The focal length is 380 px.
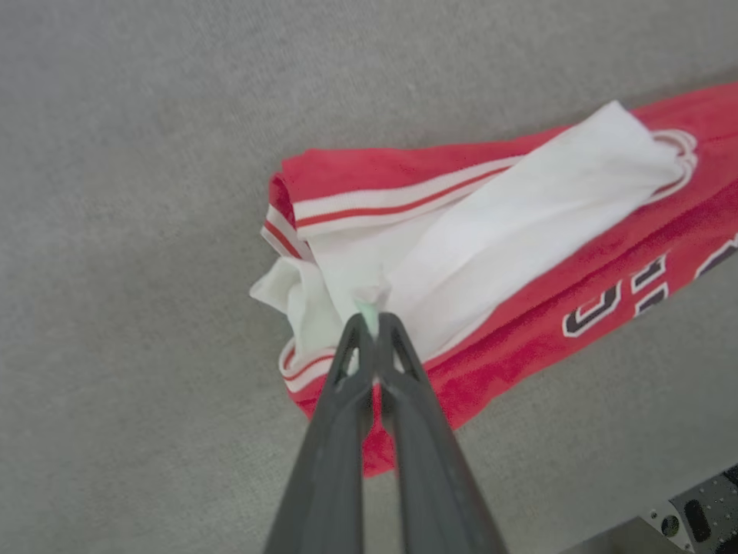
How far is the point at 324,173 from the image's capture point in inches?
7.45

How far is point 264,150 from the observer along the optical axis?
0.213 metres

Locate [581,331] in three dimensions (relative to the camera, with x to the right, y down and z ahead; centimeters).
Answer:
(12.0, 3.1, 21.1)

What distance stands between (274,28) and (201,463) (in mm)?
254

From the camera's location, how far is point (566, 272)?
190mm

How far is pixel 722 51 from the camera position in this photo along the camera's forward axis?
20.5cm

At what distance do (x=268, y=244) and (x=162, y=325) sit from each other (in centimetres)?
7.8

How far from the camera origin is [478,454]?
223 millimetres

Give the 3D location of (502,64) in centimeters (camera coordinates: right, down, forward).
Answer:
(7.4, -11.9, 20.5)

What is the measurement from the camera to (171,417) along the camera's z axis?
0.221 m

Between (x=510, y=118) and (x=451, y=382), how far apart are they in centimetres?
14.9

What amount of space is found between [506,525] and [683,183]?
0.216 meters

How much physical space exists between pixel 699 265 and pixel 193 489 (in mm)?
321

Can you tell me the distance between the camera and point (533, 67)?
204mm

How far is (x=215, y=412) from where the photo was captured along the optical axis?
22.1 centimetres

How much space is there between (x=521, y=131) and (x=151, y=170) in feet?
0.697

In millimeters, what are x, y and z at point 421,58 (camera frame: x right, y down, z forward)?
(29, -123, 207)

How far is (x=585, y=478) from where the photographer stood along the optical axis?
22.9cm
